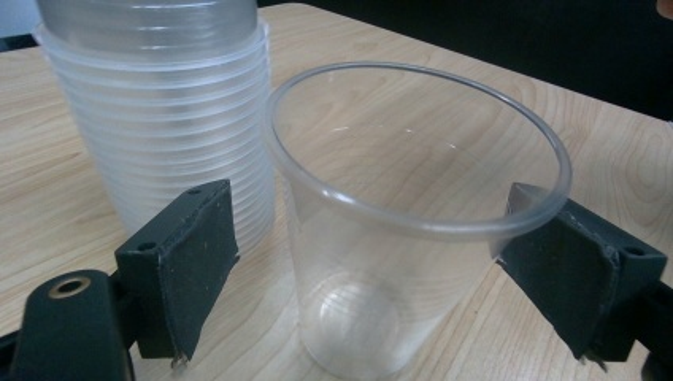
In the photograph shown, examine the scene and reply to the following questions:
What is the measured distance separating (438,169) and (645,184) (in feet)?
0.755

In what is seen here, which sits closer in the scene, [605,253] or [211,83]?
[605,253]

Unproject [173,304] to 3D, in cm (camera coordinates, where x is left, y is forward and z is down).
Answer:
(3.3, 7.0, 2.3)

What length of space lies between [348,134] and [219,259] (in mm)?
50

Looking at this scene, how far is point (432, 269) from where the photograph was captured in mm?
65

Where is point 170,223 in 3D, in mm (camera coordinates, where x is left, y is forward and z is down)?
(36, 75, 7)

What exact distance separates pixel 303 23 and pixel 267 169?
14.52 inches

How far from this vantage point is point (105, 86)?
9.7 centimetres

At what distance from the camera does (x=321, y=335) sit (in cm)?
9.6

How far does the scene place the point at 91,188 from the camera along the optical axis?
185 millimetres

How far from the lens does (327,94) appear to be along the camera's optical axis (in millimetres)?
91

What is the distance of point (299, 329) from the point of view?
0.136 m

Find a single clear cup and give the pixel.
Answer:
[397, 230]

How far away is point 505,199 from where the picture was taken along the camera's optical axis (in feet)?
0.272

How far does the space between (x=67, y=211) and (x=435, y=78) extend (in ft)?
0.603

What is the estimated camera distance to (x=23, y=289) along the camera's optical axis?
0.138 m

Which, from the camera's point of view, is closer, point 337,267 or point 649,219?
point 337,267

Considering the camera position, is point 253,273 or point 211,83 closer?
point 211,83
